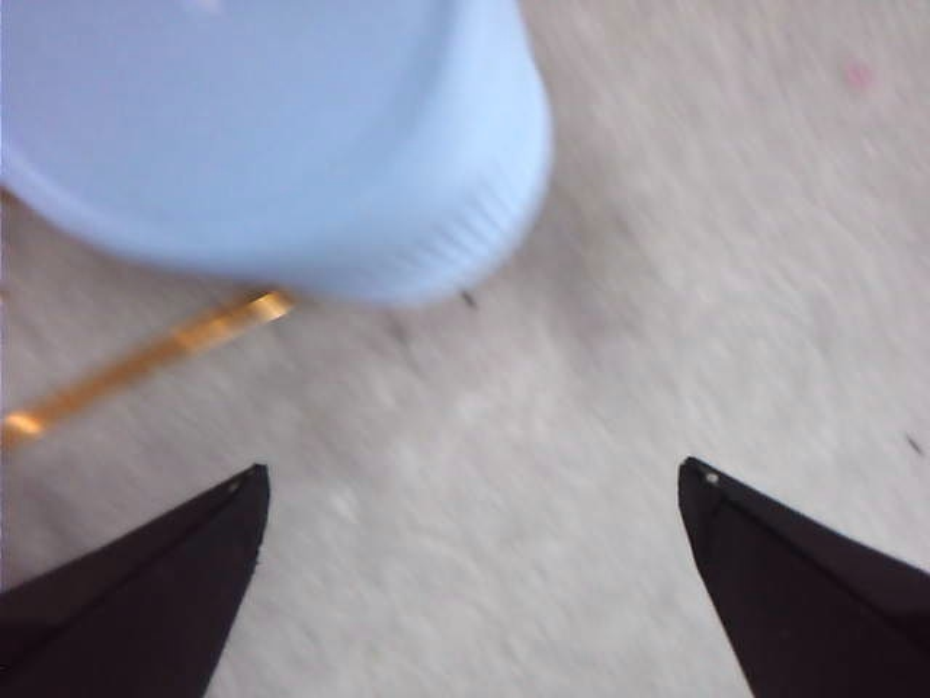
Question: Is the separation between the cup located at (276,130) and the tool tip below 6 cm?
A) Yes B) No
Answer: B

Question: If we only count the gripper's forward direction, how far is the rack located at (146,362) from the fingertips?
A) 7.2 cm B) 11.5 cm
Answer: A

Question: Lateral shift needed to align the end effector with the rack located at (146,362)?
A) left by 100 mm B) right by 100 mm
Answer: A

